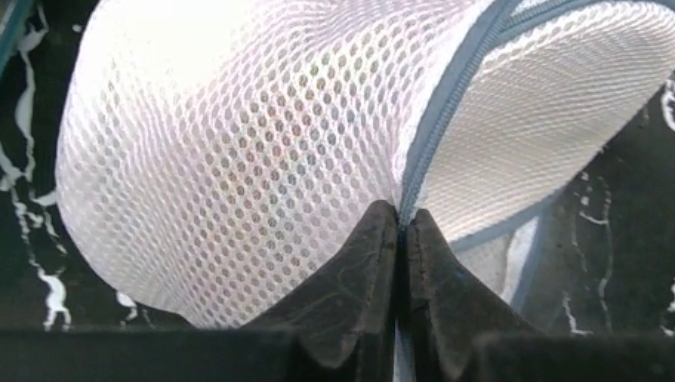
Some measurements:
(1) Identify the one closer to the camera: the spot at pixel (573, 316) or the spot at pixel (270, 95).
Solution: the spot at pixel (270, 95)
(2) Identify the one closer to the camera: the spot at pixel (122, 302) or the spot at pixel (218, 242).
Solution: the spot at pixel (218, 242)
(3) How much distance lies between the spot at pixel (218, 242) and the spot at pixel (122, 302), point to point in inches?
Solution: 6.9 inches
